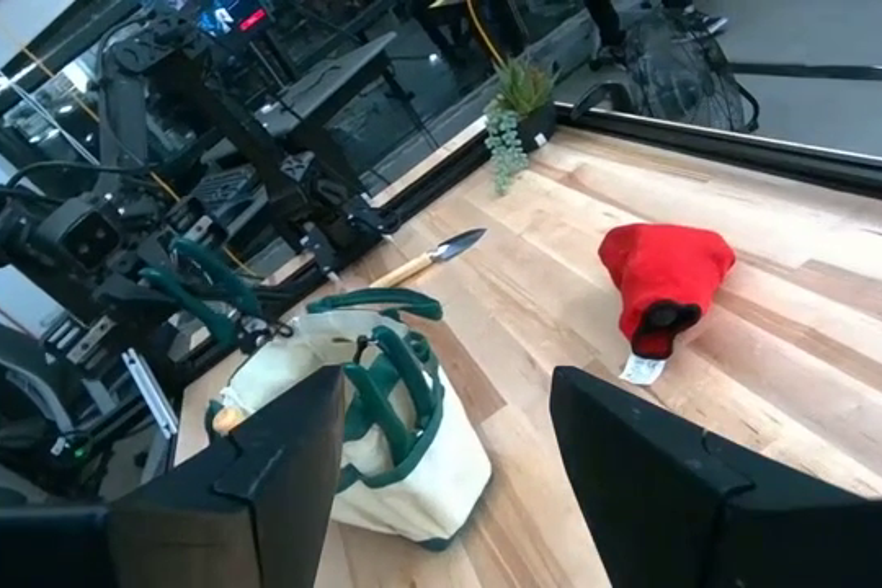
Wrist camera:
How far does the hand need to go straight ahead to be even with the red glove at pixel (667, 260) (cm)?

In the pointing direction, the distance still to close between the jaws and the red glove at pixel (667, 260) is 28.4 cm.

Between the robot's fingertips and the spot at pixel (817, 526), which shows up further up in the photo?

In the photo, the robot's fingertips appear further up.

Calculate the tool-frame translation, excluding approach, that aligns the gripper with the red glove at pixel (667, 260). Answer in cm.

Aligning the claw with the red glove at pixel (667, 260) in the gripper's frame takes 18.4 cm right and 5.9 cm down.

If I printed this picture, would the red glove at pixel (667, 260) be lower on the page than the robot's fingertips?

No.

